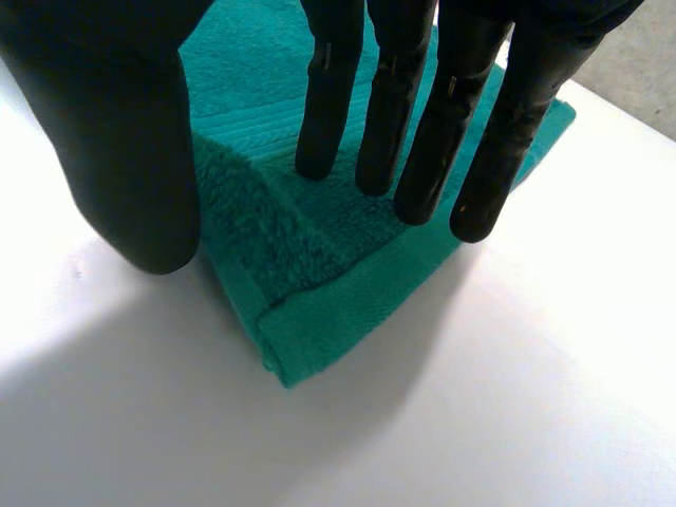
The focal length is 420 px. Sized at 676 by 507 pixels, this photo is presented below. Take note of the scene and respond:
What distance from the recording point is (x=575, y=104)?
18.51 inches

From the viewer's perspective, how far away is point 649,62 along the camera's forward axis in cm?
51.3

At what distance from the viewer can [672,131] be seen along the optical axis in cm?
52.6

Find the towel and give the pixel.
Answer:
(318, 306)
